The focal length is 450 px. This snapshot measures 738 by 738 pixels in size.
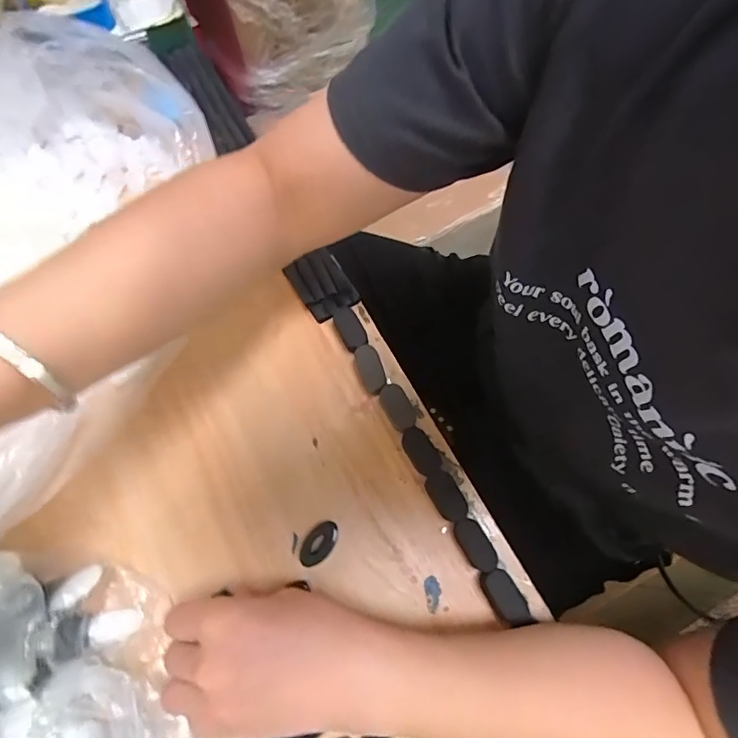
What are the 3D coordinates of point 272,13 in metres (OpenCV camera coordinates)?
(-0.230, -0.848, 1.079)

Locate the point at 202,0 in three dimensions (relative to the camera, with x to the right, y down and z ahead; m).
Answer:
(-0.366, -0.810, 0.994)

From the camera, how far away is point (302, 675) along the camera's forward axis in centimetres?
21.9

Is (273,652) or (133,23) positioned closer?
(273,652)

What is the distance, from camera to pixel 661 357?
214 mm

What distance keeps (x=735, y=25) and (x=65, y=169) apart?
0.505 meters

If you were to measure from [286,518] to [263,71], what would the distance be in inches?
48.17

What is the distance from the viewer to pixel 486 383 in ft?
1.539

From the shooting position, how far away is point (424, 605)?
1.050 feet

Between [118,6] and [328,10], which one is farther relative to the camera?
[328,10]

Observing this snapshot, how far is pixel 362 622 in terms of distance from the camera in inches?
9.48

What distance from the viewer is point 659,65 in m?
0.174

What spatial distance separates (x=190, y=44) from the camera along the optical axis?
469mm

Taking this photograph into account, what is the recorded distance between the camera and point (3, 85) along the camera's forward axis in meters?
0.374

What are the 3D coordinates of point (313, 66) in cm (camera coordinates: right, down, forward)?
(-15.4, -84.1, 125.9)

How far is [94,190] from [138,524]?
326mm

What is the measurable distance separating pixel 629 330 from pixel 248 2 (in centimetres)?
119.9

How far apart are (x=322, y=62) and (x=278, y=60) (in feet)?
0.508

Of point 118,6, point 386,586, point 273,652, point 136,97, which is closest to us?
point 273,652

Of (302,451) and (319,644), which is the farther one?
(302,451)

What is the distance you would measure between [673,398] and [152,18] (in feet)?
1.905

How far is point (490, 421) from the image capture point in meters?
0.463

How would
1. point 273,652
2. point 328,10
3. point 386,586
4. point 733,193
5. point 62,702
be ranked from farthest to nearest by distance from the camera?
1. point 328,10
2. point 386,586
3. point 62,702
4. point 273,652
5. point 733,193
